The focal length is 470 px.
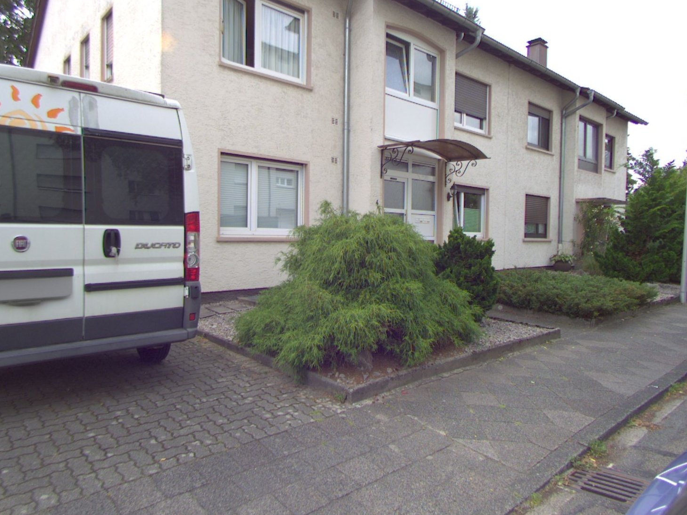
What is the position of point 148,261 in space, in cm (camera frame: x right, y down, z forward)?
(-166, 3, 387)

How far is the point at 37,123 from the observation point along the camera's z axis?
3.24m

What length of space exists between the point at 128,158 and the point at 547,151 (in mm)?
14817

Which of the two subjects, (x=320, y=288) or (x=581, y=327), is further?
(x=581, y=327)

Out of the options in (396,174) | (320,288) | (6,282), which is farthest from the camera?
(396,174)

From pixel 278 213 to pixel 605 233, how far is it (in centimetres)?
1232

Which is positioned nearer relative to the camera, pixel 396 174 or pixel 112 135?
pixel 112 135

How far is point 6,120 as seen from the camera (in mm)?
3114

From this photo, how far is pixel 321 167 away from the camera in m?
8.98

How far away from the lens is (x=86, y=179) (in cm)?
335

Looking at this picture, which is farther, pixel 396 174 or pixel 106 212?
pixel 396 174

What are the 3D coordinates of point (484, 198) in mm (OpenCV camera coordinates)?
(3882, -1588, 13496)

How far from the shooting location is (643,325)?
322 inches

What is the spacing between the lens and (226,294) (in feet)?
25.0

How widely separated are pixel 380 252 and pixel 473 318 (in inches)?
86.0

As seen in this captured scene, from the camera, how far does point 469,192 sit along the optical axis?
49.0ft

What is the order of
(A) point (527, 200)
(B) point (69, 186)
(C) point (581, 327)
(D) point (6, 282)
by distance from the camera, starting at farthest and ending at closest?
(A) point (527, 200) → (C) point (581, 327) → (B) point (69, 186) → (D) point (6, 282)

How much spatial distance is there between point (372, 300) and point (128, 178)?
2.45 m

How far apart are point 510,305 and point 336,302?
208 inches

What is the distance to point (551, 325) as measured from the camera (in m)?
7.01

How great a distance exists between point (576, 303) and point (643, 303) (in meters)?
2.48

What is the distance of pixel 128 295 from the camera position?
12.3ft

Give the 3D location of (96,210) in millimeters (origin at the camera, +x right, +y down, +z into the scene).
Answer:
(-1923, -350, 3470)
